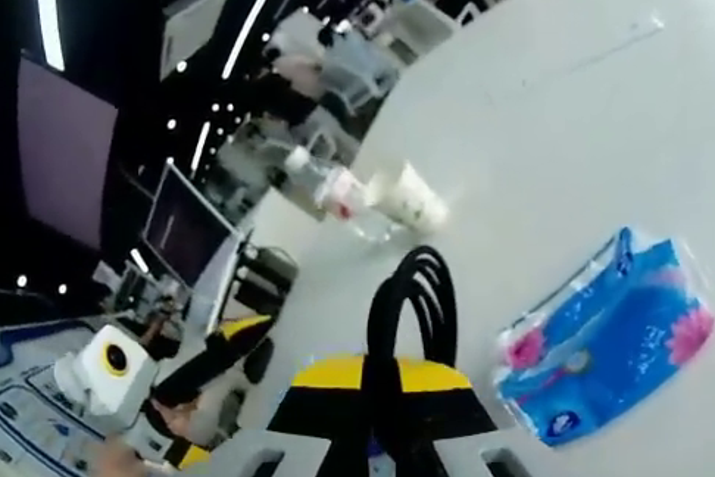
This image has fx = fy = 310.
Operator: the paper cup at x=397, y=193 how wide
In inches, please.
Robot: 2.1 in.
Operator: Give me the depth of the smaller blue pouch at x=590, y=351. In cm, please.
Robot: 13.7 cm.
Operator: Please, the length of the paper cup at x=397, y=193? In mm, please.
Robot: 99 mm.
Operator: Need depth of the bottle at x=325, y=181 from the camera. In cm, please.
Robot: 38.6 cm.
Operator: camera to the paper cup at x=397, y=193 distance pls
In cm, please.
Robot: 32.8 cm.
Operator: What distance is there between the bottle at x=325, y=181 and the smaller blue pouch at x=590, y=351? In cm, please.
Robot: 33.5 cm.
